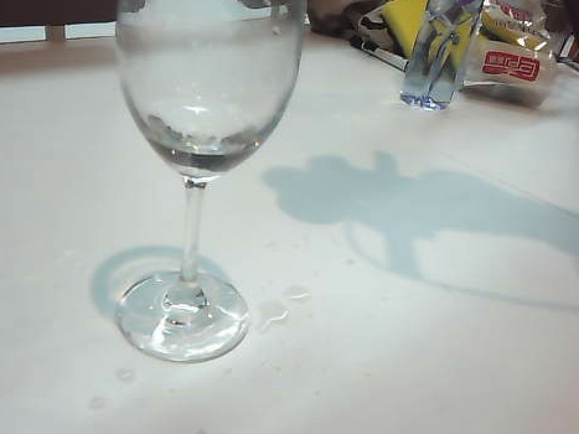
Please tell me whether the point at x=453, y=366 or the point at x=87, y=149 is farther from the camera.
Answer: the point at x=87, y=149
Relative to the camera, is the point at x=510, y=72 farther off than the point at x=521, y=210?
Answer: yes
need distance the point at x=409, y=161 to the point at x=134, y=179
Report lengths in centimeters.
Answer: 26.9 centimetres
